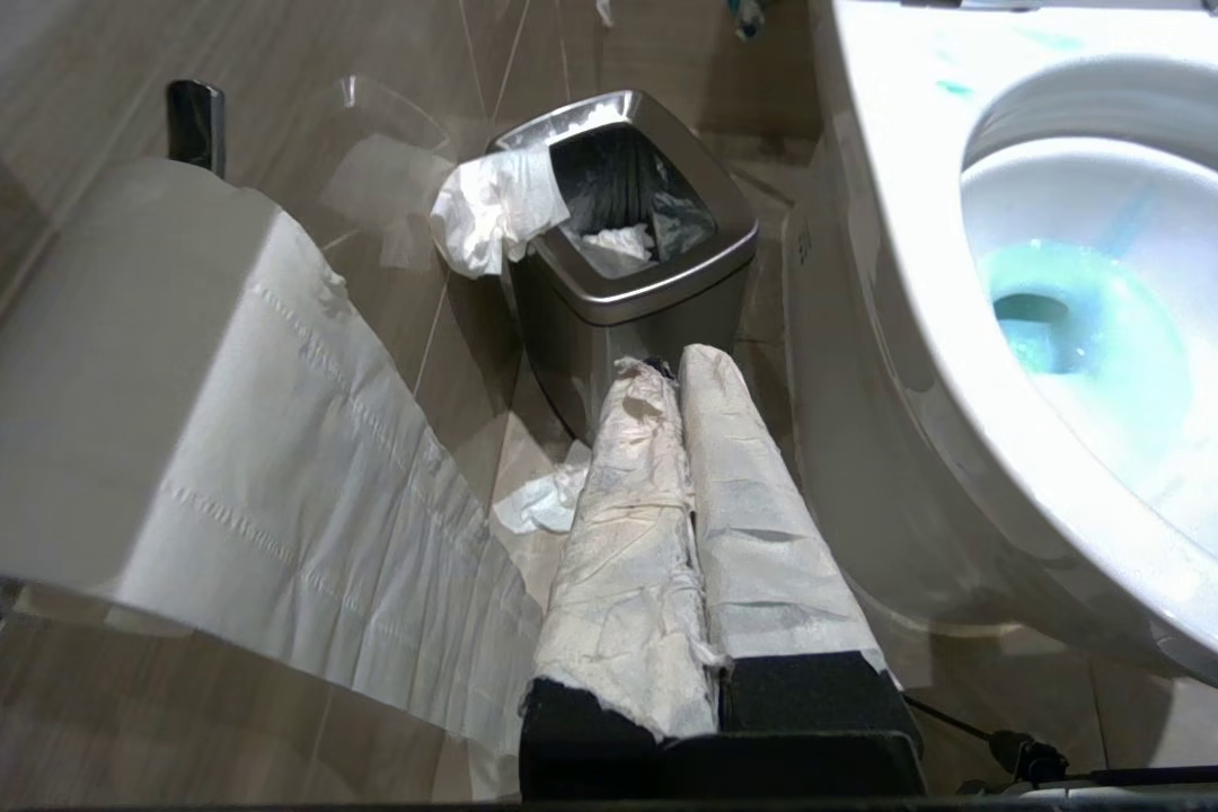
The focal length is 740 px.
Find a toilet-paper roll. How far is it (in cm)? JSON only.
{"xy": [108, 372], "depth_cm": 16.2}
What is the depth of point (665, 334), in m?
0.644
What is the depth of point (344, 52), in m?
0.408
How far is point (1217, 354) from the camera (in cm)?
53.3
